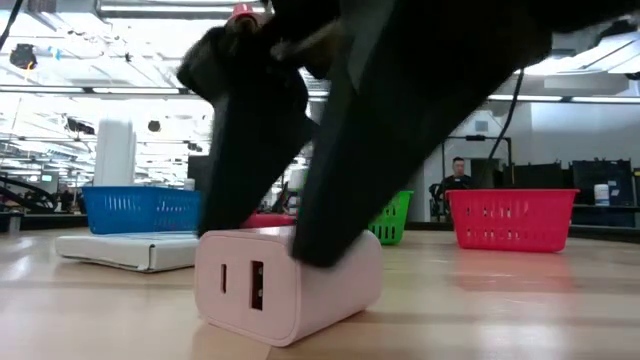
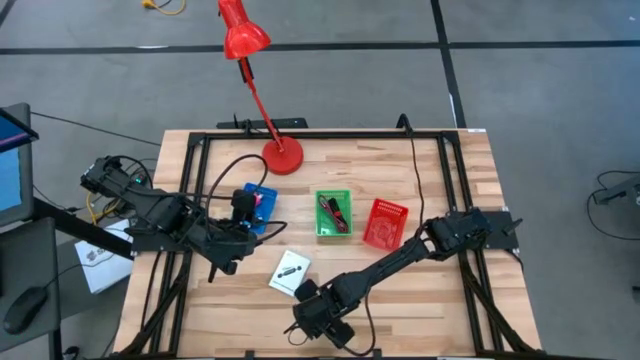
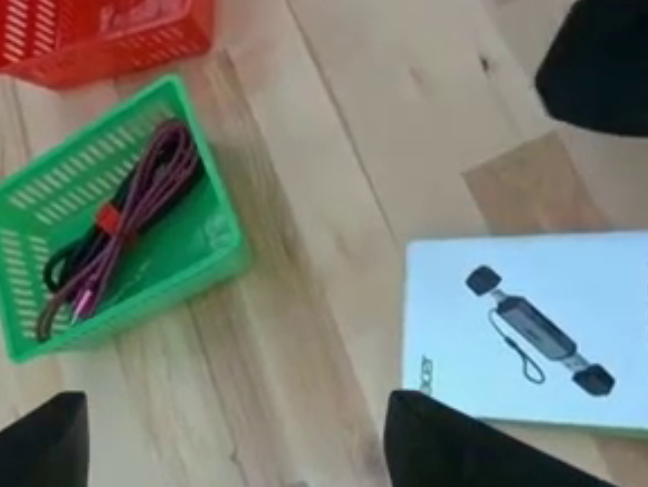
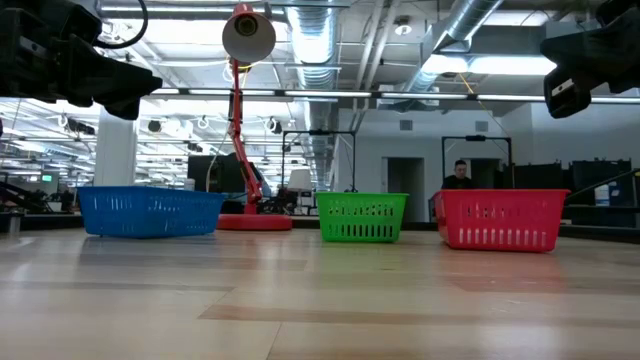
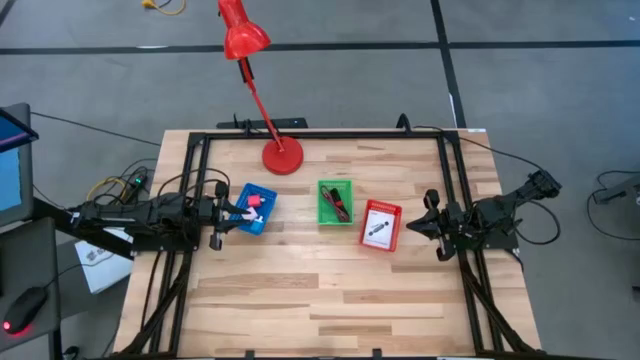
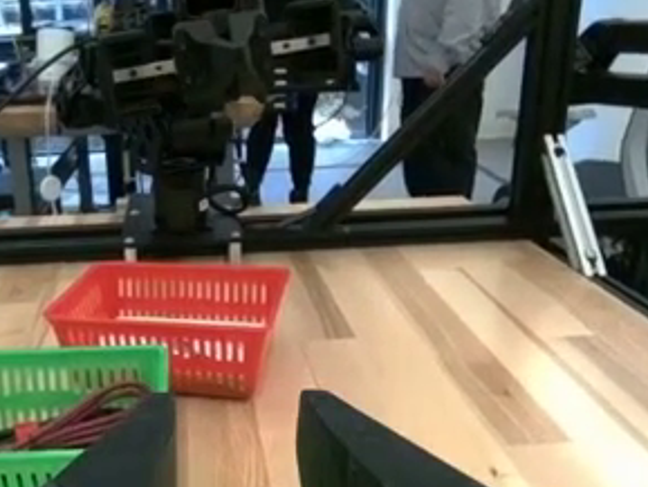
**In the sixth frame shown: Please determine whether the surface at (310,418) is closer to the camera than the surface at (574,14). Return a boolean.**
true

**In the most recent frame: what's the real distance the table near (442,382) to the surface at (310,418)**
Straight line: 17 inches.

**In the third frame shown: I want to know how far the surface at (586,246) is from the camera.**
Approximately 14 inches.

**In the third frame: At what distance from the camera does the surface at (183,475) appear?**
Around 15 inches.

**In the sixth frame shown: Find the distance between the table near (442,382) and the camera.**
The table near (442,382) sits about 20 inches away.

